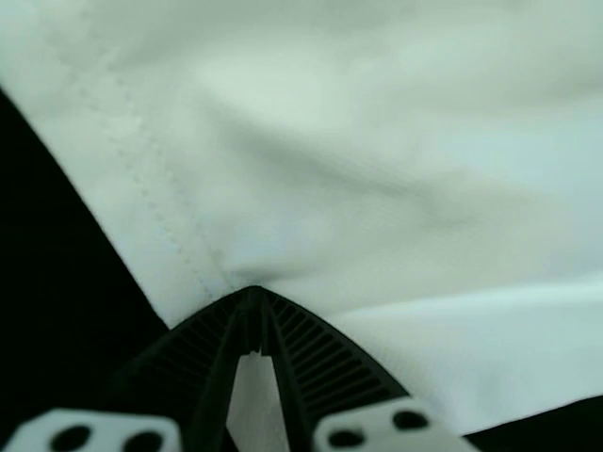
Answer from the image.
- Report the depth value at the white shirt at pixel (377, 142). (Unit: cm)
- 13.4 cm.
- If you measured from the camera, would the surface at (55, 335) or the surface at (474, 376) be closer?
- The surface at (55, 335).
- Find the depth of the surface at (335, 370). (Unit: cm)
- 10.1 cm.
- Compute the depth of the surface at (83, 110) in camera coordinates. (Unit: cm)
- 12.8 cm.
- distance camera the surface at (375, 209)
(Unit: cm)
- 14.1 cm.
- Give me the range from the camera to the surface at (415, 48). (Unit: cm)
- 12.9 cm.
